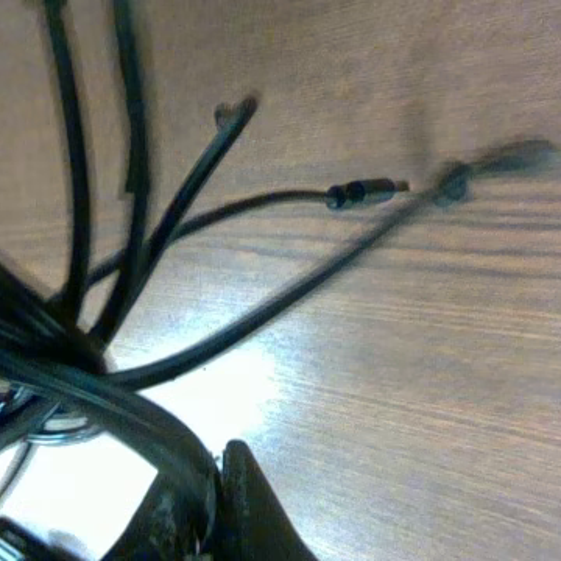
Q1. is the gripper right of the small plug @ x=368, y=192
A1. No

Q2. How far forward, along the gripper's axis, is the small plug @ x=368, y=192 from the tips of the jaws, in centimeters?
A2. I'd say 14.8 centimeters.

